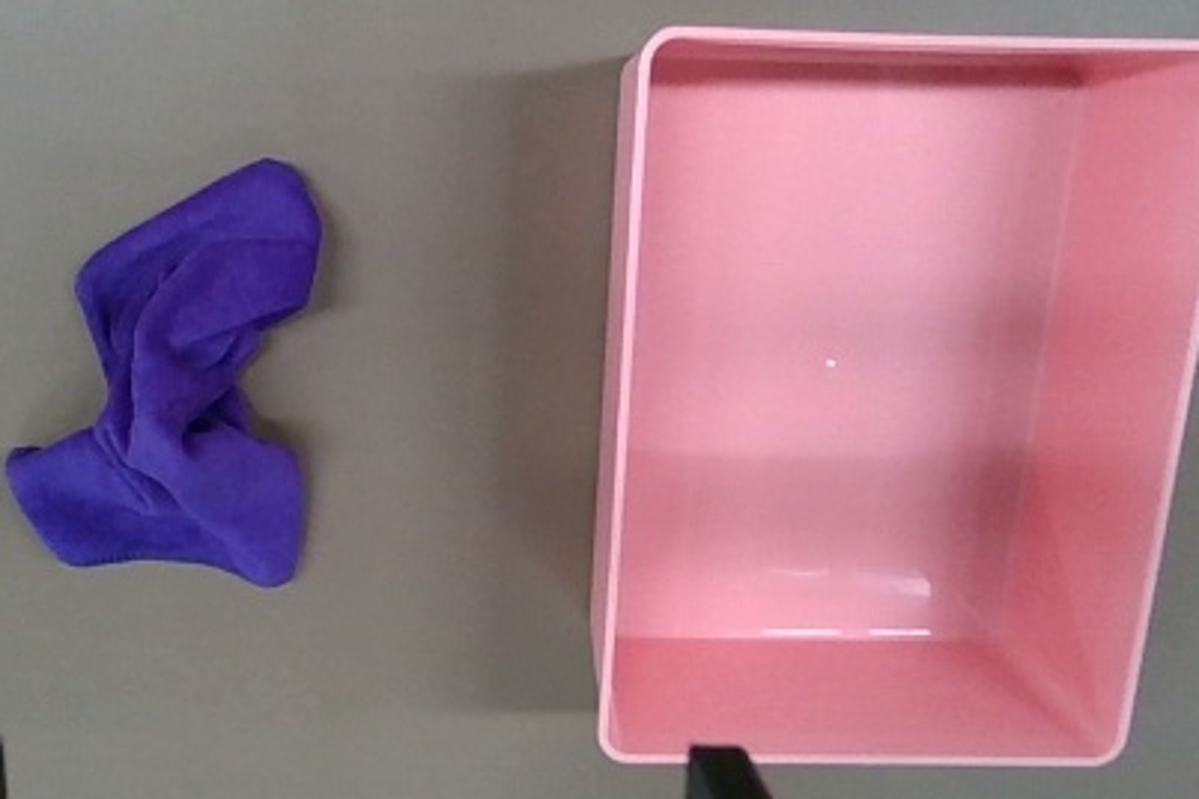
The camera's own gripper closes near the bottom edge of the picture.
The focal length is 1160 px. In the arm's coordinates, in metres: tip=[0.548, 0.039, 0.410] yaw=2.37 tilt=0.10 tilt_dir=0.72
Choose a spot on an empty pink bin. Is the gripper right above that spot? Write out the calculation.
Empty pink bin: at (860, 746)
Where the gripper would land: (409, 288)
Gap right in the image ≈ 0.206 m
Gap up in the image ≈ -0.200 m
Image right, in the arm's axes = (cos(yaw), sin(yaw)) = (cos(2.37), sin(2.37)) = (-0.717, 0.697)
Image up, in the arm's axes = (-sin(yaw), cos(yaw)) = (-0.697, -0.717)
Move = gap right · image right + gap up · image up = 0.206 · (-0.717, 0.697) + (-0.200) · (-0.697, -0.717) = (-0.008, 0.287) m
New position = tip + move = (0.548, 0.039) + (-0.008, 0.287) = (0.540, 0.326) m
Distance to move = √((-0.008)² + 0.287²) = 0.287 m
Lined up (within 0.02 m)? 0.287 ≥ 0.02, so no
